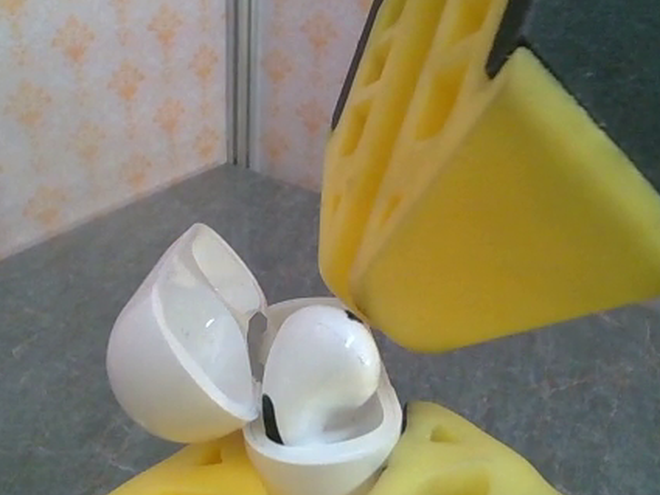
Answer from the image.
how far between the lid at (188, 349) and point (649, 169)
about 5.5 centimetres
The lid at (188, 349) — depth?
about 7.3 centimetres
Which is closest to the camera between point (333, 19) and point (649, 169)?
point (649, 169)
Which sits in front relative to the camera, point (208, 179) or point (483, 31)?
point (483, 31)
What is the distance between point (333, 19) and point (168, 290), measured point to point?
about 81.4 centimetres
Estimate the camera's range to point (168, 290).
about 7.6 centimetres
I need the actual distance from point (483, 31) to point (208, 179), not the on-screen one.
about 86.9 centimetres
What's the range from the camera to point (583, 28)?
about 6.2 centimetres
